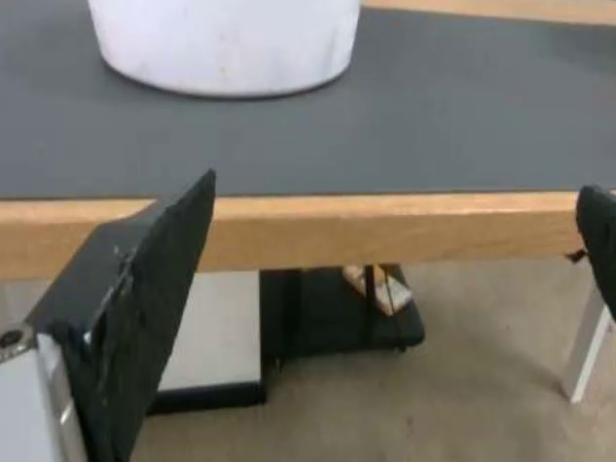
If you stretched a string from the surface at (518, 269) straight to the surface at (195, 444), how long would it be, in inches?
~46.0 inches
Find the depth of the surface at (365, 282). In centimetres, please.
~139.6 centimetres
